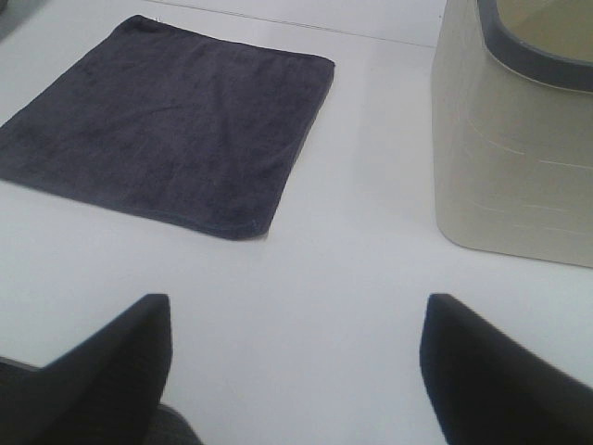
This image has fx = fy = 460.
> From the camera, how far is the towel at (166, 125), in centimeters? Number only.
54.3
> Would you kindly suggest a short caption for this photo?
Tabletop seen from a gripper
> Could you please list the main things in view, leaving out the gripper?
Dark cloth, beige container, white tabletop
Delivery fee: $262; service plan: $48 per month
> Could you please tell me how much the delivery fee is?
$262
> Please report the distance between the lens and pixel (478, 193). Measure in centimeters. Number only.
38.2
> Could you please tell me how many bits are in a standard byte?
Eight
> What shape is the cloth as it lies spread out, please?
Roughly rectangular
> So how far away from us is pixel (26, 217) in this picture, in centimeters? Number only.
45.2
